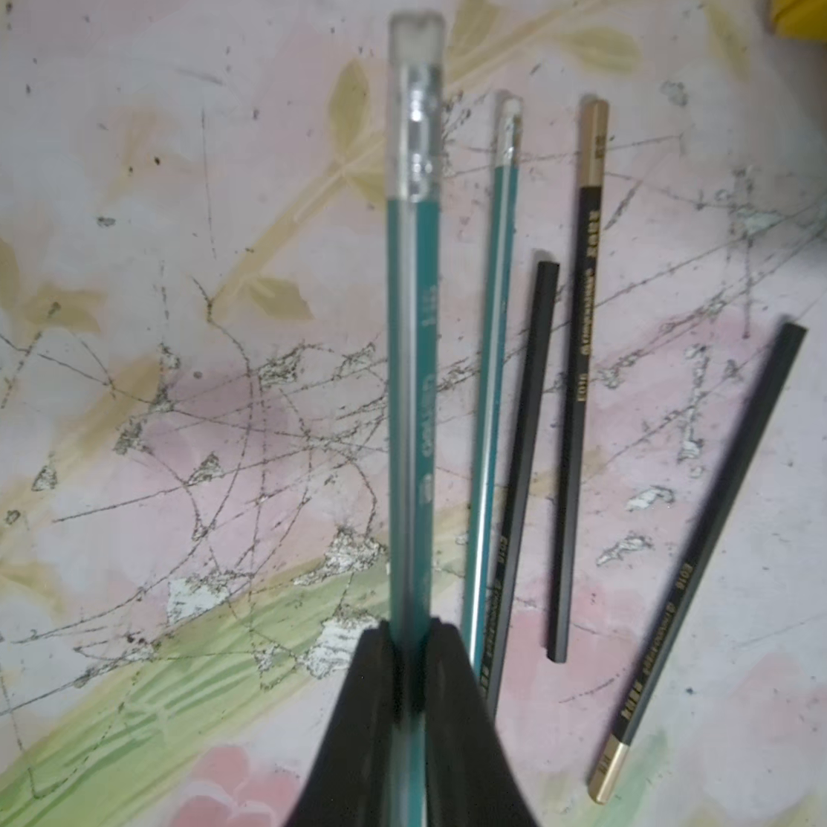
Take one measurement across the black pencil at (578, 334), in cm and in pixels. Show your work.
Physical size ≈ 17.7 cm
Endpoints: (555, 661), (595, 98)
Apparent size = √((595 − 555)² + (661 − 98)²) = 564 px
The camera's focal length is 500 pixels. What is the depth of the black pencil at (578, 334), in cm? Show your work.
Distance = focal length × physical size ÷ apparent size = 500 × 17.7 ÷ 564 = 15.7 cm
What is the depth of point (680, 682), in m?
0.190
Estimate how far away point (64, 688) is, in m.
0.164
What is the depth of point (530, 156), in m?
0.163
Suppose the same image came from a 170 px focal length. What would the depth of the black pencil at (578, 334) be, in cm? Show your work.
Distance = focal length × physical size ÷ apparent size = 170 × 17.7 ÷ 564 = 5.3 cm
